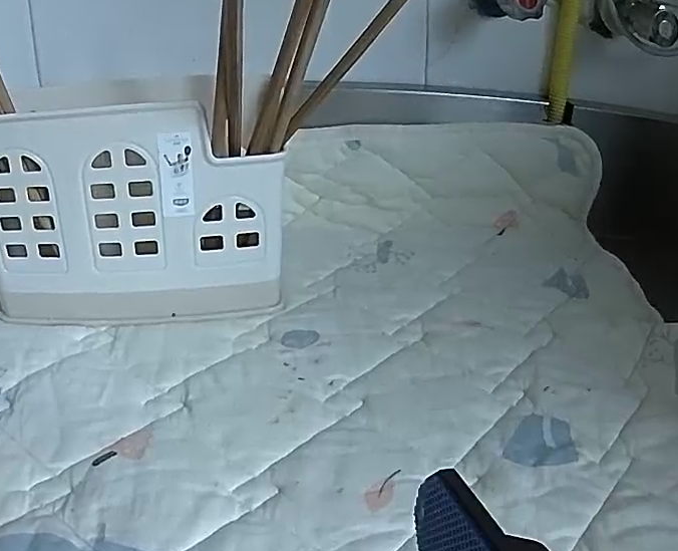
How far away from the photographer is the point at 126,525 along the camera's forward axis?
24.2 cm

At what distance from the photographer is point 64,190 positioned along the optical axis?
0.33m

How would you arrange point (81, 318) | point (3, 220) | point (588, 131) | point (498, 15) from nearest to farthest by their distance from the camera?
point (3, 220) → point (81, 318) → point (498, 15) → point (588, 131)

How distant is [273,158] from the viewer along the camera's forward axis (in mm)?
354

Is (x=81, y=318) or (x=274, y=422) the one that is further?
(x=81, y=318)

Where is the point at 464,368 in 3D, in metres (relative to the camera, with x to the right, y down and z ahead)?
(0.077, 0.054, 0.363)

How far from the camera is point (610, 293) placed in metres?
0.45

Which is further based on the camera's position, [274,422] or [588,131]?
[588,131]

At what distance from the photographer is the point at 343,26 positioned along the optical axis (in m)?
0.48

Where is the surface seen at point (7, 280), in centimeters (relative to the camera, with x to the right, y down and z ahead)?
(-21.0, 0.2, 35.4)

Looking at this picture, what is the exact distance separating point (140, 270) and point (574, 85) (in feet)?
1.36

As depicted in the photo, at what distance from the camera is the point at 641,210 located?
56.4 cm

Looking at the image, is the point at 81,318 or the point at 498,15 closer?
the point at 81,318

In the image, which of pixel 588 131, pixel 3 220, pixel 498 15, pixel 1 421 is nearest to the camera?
pixel 1 421

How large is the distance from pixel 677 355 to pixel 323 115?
1.067ft

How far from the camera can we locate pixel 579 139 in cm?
51.6

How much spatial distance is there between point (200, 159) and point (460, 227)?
0.861 ft

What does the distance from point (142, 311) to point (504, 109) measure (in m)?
0.35

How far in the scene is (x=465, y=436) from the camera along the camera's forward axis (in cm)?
31.3

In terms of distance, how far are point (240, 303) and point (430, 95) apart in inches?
9.58

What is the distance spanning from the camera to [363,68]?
50.5 cm

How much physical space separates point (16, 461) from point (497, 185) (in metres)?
0.43

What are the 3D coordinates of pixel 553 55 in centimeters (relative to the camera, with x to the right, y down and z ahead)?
(20.1, -19.1, 50.6)
